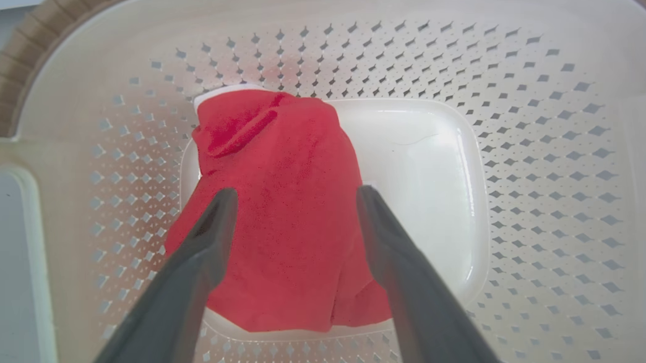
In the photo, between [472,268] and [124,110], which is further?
[472,268]

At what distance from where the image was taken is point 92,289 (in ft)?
0.44

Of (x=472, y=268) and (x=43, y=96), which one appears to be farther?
(x=472, y=268)

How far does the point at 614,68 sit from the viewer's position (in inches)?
6.48

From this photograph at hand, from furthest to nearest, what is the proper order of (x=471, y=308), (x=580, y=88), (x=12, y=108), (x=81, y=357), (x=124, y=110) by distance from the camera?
(x=471, y=308) → (x=580, y=88) → (x=124, y=110) → (x=81, y=357) → (x=12, y=108)

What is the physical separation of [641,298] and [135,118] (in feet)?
0.96

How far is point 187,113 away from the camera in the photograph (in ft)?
0.65

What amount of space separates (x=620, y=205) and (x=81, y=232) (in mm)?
285

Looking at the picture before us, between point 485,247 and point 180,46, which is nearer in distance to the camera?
point 180,46

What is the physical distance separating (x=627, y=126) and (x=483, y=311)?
0.547 ft

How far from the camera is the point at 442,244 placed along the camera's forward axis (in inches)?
11.08

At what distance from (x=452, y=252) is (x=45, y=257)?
0.930 ft

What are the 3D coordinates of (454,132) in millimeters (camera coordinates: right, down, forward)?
(115, -43, 277)

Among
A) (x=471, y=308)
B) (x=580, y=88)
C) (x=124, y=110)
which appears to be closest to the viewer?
(x=124, y=110)

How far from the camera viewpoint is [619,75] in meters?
0.16

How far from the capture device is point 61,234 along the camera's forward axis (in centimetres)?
11.8

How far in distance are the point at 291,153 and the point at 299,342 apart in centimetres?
15.4

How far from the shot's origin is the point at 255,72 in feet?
0.65

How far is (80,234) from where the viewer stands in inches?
5.08

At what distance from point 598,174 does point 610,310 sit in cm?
8.1

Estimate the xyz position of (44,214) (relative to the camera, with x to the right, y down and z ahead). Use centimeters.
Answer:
(-10.9, 1.3, 11.0)

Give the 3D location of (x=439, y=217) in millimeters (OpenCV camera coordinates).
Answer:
(103, 33, 281)

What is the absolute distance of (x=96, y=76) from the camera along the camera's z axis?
4.91 inches
